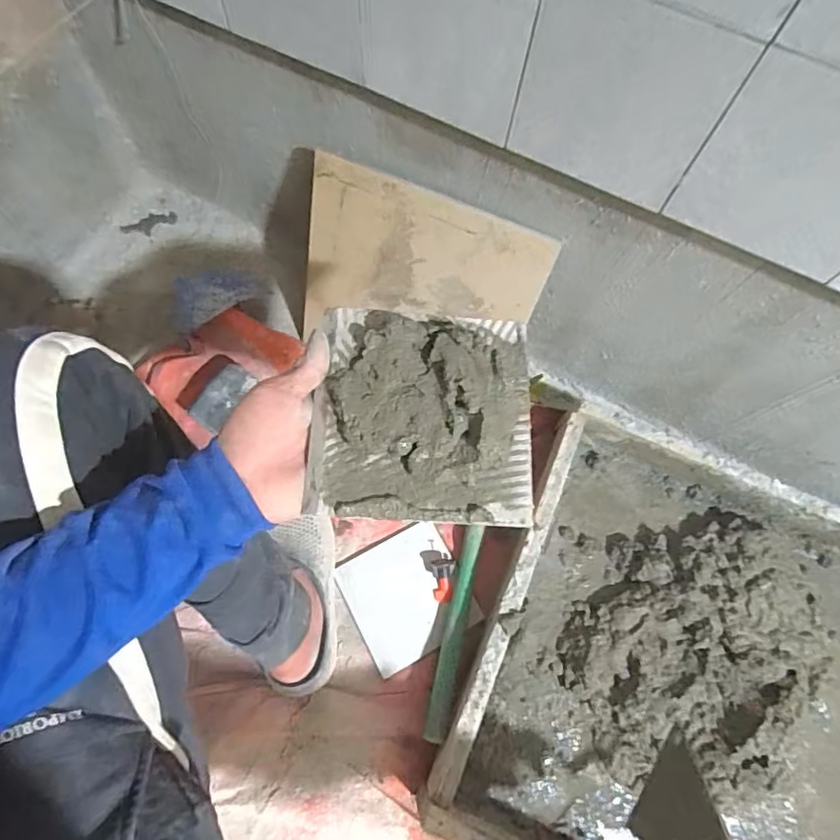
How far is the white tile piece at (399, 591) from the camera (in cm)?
69.2
